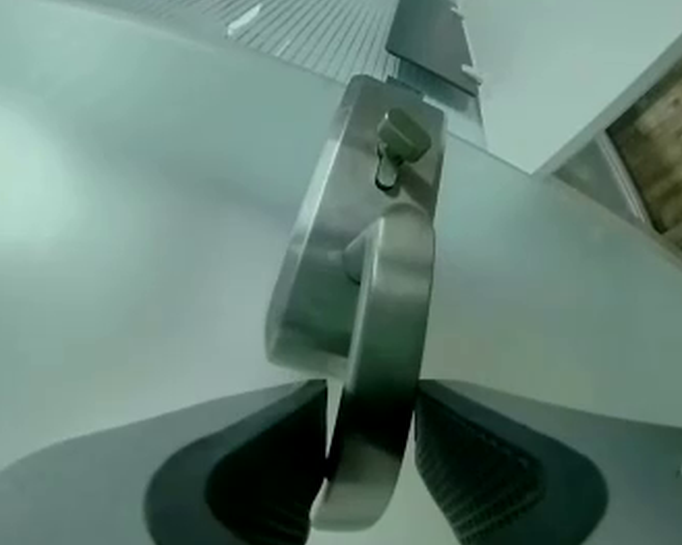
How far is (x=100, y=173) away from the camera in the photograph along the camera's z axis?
303 mm

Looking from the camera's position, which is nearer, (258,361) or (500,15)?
(258,361)

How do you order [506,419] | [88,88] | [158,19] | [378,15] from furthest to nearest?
[378,15] → [158,19] → [88,88] → [506,419]

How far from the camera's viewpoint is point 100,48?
1.162 feet

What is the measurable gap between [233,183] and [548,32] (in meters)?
0.588

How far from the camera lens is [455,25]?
71.9cm

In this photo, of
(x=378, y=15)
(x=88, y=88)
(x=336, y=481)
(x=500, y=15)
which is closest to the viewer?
(x=336, y=481)

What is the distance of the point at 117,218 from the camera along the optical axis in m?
0.294

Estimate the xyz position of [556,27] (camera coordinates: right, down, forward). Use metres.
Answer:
(0.368, -0.412, 0.366)

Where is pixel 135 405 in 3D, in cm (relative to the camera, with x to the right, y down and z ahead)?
(-17.7, 11.8, 24.1)

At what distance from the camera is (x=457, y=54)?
2.010ft

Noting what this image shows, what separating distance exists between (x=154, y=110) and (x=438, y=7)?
3.101ft

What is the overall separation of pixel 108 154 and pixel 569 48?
666 mm

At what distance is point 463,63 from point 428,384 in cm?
77.5

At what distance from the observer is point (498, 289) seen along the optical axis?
1.281 ft

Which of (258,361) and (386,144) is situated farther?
(258,361)

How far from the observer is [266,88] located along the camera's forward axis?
431 mm

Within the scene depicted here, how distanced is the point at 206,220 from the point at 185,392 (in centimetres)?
17.7

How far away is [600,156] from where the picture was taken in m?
0.731

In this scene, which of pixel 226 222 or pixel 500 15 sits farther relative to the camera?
pixel 500 15

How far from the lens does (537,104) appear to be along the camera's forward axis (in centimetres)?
39.3

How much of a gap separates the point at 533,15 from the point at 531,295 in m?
0.559

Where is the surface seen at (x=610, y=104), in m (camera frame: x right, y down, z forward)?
(0.324, -0.194, 0.265)
